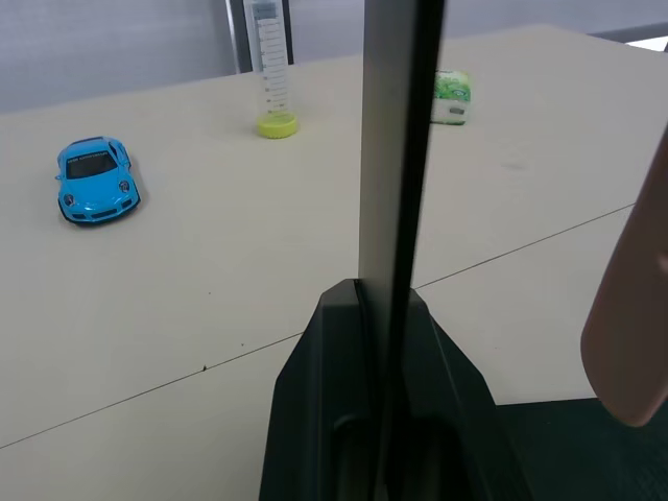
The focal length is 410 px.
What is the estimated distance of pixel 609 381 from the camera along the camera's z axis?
0.073m

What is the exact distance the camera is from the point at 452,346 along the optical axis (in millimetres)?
73

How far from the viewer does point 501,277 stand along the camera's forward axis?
222mm

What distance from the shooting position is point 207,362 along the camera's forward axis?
0.191 meters

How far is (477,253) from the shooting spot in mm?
238

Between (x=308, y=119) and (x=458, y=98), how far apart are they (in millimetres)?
148

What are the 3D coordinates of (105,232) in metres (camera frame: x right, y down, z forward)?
(-0.160, -0.012, 0.285)

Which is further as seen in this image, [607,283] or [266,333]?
[266,333]

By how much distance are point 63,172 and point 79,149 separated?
0.077 ft

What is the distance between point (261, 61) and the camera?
1.194 feet

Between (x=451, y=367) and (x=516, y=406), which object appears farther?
(x=516, y=406)

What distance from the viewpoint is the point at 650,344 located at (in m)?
0.064

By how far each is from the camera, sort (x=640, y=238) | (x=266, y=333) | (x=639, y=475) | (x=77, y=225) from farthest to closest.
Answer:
(x=77, y=225) → (x=266, y=333) → (x=639, y=475) → (x=640, y=238)

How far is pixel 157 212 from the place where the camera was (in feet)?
0.985

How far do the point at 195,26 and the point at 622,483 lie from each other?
81.7 cm

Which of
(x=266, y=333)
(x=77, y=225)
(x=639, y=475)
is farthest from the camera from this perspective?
(x=77, y=225)

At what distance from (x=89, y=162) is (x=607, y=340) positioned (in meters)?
0.332

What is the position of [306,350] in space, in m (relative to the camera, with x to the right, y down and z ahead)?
(-0.005, 0.017, 0.070)

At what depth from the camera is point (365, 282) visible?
0.077m

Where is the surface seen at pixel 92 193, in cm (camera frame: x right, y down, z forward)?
(-16.5, -3.8, 27.8)

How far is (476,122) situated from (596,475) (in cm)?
31.8

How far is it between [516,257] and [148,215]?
0.249 m

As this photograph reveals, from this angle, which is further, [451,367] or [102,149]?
[102,149]
